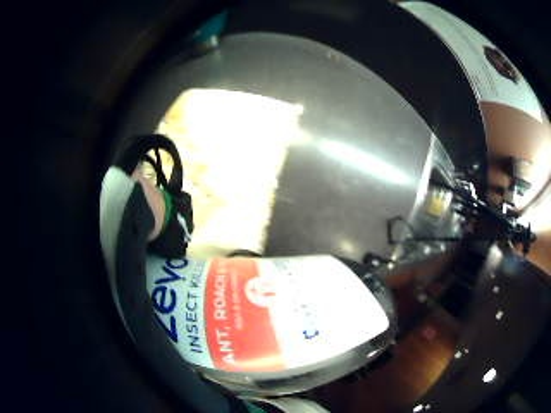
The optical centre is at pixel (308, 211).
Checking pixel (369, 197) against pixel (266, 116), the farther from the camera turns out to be pixel (369, 197).
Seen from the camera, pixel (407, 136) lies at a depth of 273 mm.
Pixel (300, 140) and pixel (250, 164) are 104 mm apart.
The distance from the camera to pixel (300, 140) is 230 mm.
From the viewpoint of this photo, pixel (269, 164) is 218 mm away.
